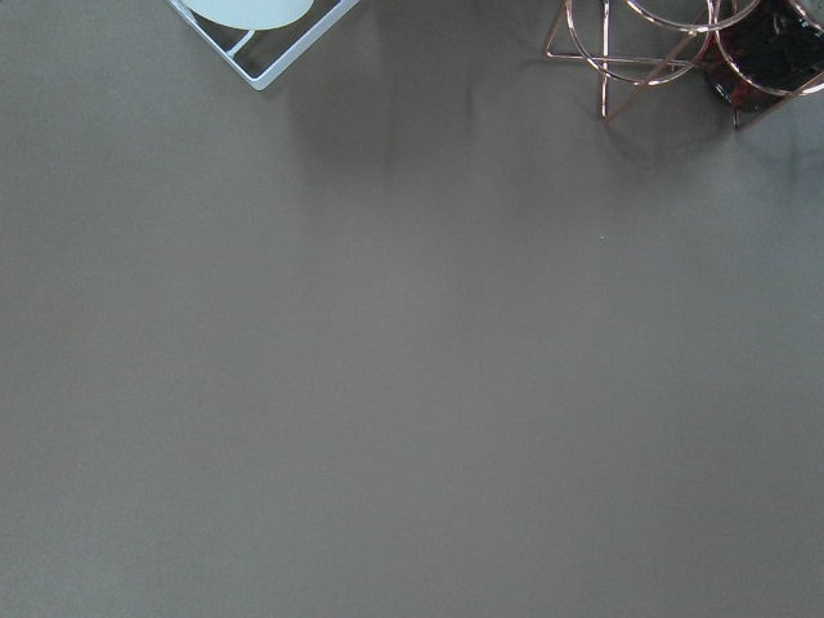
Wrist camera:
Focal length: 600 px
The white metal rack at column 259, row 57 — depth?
0.396 meters
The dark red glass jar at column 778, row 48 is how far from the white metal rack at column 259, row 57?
0.312 meters
